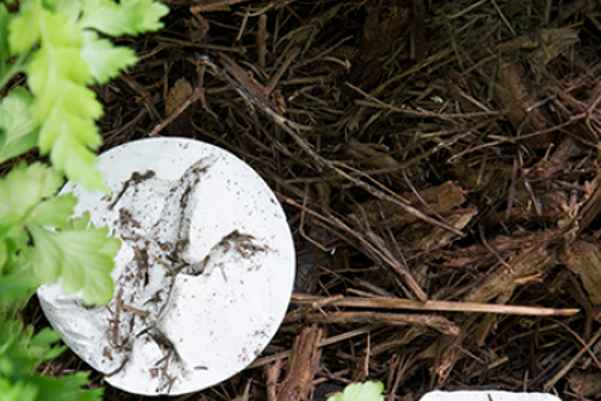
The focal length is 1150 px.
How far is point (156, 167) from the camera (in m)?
0.427
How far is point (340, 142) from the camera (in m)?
0.455
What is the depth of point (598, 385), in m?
0.471
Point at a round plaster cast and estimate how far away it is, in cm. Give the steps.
Location: (179, 267)
Endpoints: (146, 392), (211, 145)
Apparent size = sqrt((211 - 146)**2 + (392 - 145)**2) = 255 px
Real size ~ 9.4 cm
Distance = focal length * real size / apparent size = 1150 * 9.4 / 255 = 42.4 cm
